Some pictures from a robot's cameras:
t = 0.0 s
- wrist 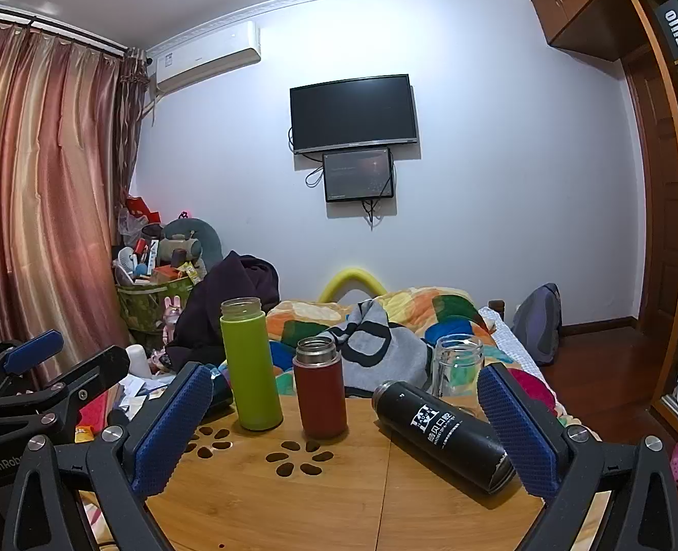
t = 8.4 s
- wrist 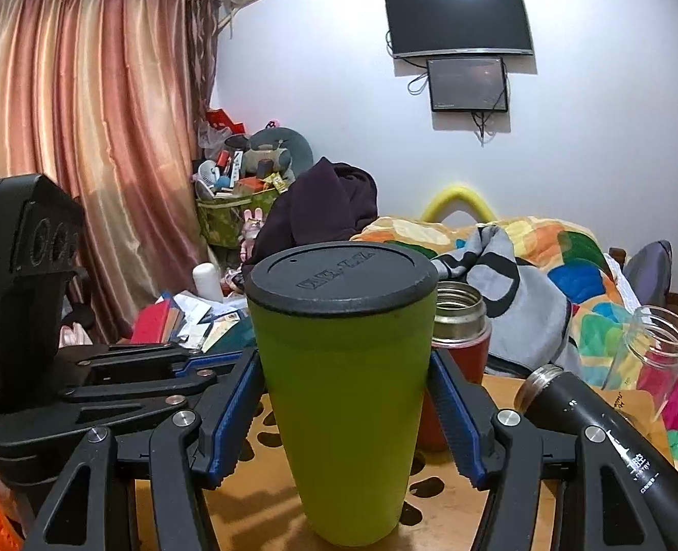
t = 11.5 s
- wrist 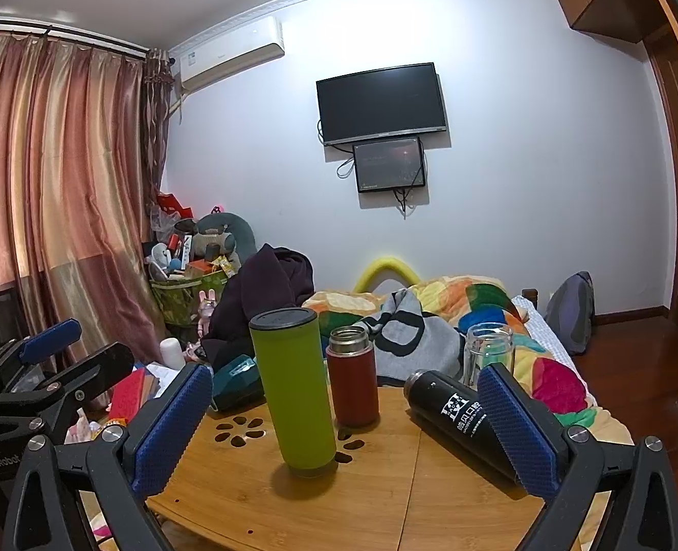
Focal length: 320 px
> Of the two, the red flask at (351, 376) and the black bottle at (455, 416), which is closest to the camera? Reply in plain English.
Closer: the black bottle
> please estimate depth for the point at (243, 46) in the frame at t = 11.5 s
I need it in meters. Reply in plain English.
I'd estimate 1.70 m.
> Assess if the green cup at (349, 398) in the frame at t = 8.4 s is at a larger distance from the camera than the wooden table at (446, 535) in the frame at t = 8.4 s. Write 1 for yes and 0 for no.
0
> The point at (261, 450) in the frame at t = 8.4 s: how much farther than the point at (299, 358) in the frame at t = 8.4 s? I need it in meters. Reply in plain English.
Roughly 0.15 m farther from the camera.
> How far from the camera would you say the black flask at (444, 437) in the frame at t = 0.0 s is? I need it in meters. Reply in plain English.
Somewhere near 0.28 m.
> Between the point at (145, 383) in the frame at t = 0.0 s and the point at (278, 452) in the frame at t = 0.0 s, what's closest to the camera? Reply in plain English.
It's the point at (278, 452) in the frame at t = 0.0 s.
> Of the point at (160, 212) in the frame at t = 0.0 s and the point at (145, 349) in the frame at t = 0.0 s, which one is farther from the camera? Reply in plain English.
The point at (160, 212) in the frame at t = 0.0 s.
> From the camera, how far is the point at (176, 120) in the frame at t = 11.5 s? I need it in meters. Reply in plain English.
Around 2.13 m.
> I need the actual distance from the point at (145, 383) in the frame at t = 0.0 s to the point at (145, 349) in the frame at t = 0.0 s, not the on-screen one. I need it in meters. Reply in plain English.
Just about 1.21 m.
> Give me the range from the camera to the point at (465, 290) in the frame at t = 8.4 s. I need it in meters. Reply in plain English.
Roughly 0.21 m.
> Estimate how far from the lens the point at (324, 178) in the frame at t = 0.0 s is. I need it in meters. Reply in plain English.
I'd say 1.82 m.
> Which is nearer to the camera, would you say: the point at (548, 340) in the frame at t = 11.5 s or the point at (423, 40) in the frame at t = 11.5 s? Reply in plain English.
I'd say the point at (548, 340) in the frame at t = 11.5 s.
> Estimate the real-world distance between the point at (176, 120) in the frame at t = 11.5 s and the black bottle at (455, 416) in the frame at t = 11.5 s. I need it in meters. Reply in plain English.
About 2.74 m, straight-line.
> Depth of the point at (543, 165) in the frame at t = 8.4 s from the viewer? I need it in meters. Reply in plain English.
It's about 1.32 m away.
